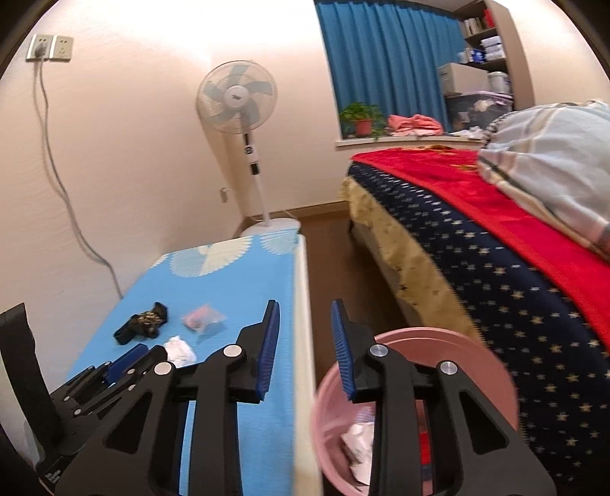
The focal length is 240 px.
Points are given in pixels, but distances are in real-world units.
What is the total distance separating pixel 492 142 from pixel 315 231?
112.4cm

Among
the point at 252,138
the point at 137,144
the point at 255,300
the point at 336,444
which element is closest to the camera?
the point at 336,444

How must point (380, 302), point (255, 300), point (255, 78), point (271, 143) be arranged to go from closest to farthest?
point (255, 300), point (380, 302), point (255, 78), point (271, 143)

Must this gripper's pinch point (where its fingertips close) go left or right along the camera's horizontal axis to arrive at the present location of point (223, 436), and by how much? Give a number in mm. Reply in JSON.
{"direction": "left", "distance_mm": 22}

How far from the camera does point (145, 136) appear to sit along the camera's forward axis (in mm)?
589

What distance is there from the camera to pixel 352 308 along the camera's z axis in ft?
2.81

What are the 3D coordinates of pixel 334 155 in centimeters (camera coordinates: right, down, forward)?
(20.1, -64.7, 149.6)

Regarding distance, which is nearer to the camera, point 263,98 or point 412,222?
point 412,222

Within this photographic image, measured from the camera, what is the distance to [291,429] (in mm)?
191

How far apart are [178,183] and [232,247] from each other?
0.46 meters

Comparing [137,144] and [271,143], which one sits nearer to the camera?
[137,144]

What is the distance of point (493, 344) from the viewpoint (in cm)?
21.1

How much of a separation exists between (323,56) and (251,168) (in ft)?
3.05

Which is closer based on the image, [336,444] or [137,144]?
[336,444]

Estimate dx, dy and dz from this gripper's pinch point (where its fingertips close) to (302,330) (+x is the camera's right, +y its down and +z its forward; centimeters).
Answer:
(-0.4, 7.9, 19.6)

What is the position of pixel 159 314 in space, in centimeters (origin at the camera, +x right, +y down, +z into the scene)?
(-27.4, 12.1, 36.7)

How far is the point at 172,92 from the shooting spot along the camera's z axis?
73.3 centimetres

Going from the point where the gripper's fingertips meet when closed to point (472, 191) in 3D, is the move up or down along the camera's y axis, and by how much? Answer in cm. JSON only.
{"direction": "up", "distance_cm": 14.4}

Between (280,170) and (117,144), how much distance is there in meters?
1.15

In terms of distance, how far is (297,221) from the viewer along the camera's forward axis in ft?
5.09

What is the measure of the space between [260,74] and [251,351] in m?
1.34

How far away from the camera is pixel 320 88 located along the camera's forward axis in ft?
4.17

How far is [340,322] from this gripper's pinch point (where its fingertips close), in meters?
0.03

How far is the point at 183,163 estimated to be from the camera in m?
0.86

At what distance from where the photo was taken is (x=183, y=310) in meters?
0.41

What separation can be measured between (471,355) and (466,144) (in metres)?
1.87

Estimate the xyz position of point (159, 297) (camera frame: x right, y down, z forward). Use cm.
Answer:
(-33.5, 10.7, 46.0)
